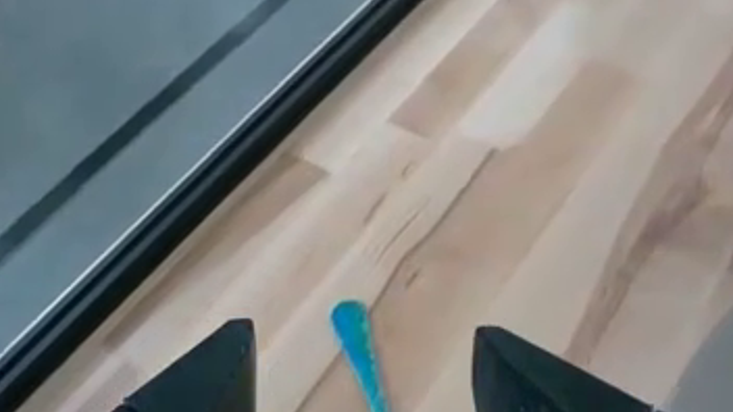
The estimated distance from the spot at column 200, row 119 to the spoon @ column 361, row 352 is 154.5 cm.
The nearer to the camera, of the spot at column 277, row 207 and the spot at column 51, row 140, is the spot at column 277, row 207.
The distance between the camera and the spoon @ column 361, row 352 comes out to 35.2 cm.
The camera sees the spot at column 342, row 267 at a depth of 39.1 cm.
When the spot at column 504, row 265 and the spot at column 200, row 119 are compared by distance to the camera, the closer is the spot at column 504, row 265.
